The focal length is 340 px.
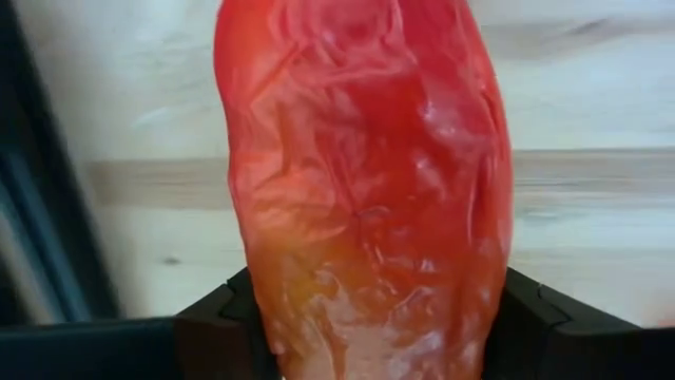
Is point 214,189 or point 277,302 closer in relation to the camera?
point 277,302

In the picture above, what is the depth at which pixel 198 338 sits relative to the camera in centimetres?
4.2

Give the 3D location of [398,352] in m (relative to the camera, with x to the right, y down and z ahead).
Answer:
(0.011, 0.030, 0.064)

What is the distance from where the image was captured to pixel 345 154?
0.062 meters

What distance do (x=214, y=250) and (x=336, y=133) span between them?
0.130 meters

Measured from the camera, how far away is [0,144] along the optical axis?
0.132 metres

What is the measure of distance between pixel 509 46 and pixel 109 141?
6.78 inches

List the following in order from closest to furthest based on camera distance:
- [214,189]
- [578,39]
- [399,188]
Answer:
[399,188]
[578,39]
[214,189]

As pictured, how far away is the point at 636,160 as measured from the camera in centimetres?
14.3

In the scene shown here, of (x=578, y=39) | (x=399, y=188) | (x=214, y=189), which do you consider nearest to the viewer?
(x=399, y=188)

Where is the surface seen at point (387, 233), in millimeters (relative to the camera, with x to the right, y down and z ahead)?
(9, 7, 61)

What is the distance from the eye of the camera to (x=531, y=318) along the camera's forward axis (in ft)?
0.202

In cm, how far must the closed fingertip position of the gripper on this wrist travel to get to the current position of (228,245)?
8.8

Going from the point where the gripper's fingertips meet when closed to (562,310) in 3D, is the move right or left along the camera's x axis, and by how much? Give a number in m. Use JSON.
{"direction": "right", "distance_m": 0.031}

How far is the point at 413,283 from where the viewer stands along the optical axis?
0.062 m

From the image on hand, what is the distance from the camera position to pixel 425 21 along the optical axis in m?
0.061

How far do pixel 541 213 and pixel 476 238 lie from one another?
0.113 meters

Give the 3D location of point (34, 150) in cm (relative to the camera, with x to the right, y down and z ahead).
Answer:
(-12.6, -1.8, 14.0)

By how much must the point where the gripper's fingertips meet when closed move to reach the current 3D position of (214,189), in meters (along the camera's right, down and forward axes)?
(-0.068, -0.021, 0.047)

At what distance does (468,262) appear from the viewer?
0.063 metres

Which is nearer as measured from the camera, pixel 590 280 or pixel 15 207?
pixel 15 207

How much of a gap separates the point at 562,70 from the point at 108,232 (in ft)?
0.709

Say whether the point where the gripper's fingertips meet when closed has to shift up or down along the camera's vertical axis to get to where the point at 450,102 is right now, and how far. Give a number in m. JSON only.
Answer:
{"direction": "up", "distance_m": 0.035}

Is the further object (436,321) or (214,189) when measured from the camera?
(214,189)

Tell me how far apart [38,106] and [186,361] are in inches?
6.22

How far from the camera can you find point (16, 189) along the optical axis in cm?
14.0
